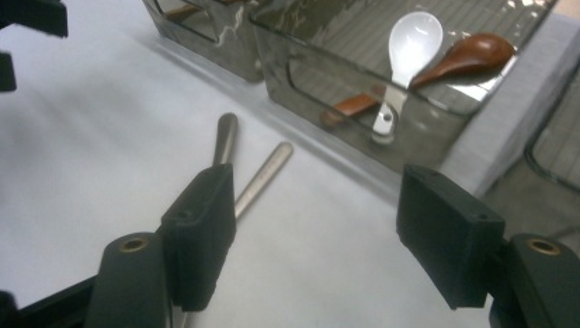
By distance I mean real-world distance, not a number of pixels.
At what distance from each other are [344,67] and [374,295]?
133mm

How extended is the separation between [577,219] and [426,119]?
75 mm

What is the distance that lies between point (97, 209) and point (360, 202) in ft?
0.627

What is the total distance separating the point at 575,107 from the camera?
0.233 meters

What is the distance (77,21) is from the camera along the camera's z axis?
359 millimetres

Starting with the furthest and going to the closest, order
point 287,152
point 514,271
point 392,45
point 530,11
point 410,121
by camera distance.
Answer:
1. point 530,11
2. point 392,45
3. point 287,152
4. point 410,121
5. point 514,271

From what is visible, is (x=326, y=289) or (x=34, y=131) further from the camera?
(x=34, y=131)

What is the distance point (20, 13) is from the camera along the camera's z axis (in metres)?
0.206

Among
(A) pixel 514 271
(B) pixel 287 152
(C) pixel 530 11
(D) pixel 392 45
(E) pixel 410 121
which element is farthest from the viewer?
(C) pixel 530 11

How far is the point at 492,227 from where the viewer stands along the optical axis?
2.65 inches

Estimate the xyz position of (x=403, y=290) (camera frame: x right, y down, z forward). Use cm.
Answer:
(6.6, 7.4, 17.8)

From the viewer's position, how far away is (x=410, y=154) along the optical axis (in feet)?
0.624

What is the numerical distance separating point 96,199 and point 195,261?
0.670ft

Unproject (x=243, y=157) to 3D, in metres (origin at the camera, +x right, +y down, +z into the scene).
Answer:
(-0.036, -0.005, 0.237)

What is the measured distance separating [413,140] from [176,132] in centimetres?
18.6

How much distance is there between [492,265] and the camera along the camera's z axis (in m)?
0.069

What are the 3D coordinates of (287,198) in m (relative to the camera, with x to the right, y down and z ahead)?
(-0.002, 0.024, 0.215)

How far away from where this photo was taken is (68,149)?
25.7cm

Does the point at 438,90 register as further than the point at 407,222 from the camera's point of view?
Yes

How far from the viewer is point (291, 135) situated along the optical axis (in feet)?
0.800

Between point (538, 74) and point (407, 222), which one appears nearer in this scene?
point (407, 222)

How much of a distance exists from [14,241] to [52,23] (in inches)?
6.24

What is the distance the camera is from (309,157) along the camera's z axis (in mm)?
231
